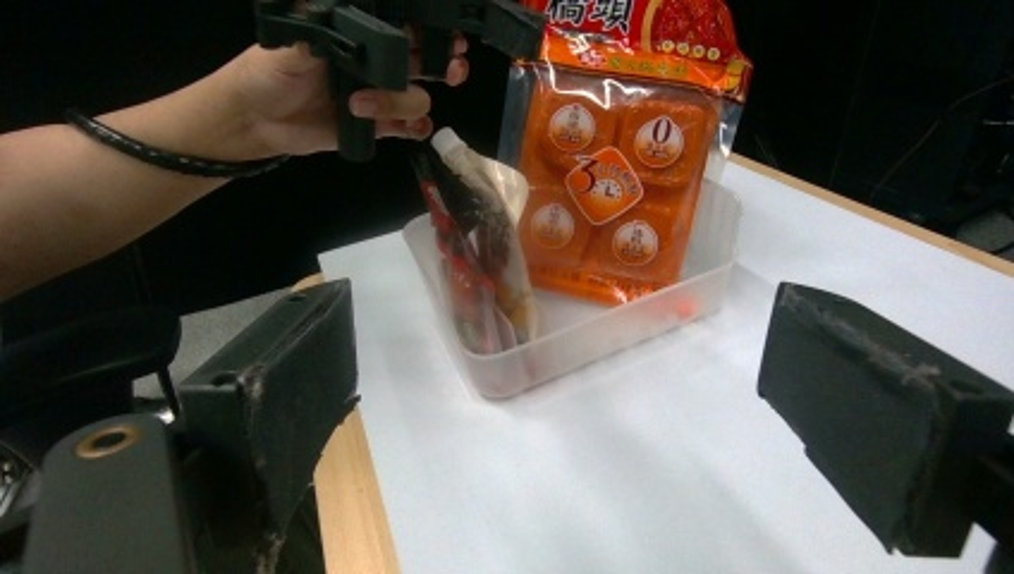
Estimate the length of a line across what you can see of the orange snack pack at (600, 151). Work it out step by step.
Physical span ≈ 17.9 cm
Edges: (501, 151), (728, 151)
Span in the image = 728 - 501 = 227 px
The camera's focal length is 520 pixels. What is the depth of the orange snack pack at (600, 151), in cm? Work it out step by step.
Distance from the camera = focal length * physical span / span in the image = 520 * 17.9 / 227 = 41.0 cm
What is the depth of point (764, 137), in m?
1.61
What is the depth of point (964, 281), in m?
0.41
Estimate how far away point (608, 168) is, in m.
0.41
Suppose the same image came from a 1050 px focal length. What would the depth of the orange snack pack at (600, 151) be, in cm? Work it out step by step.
Distance from the camera = focal length * physical span / span in the image = 1050 * 17.9 / 227 = 82.8 cm
